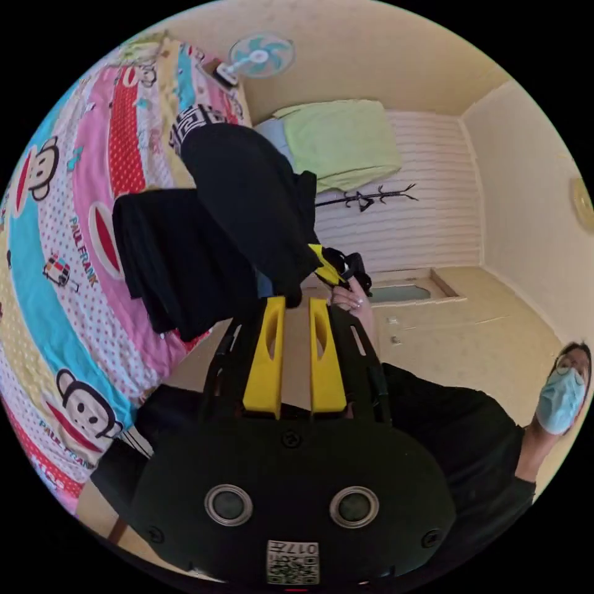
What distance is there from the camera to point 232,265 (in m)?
0.388

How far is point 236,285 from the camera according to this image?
1.314 ft

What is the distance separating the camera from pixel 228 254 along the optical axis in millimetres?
378

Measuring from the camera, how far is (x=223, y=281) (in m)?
0.376
